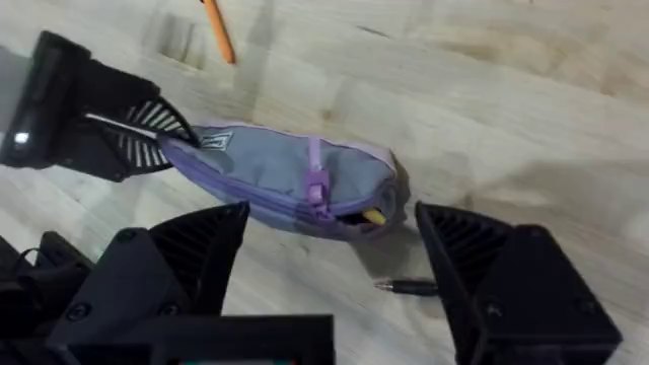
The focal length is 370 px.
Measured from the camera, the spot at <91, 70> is 29 centimeters away.
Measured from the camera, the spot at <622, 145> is 26 centimeters away.
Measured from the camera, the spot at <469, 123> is 30 centimeters away.
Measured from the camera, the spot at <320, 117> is 35 centimeters away.
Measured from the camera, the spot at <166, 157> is 31 centimeters away.
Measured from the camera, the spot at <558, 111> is 27 centimeters away.
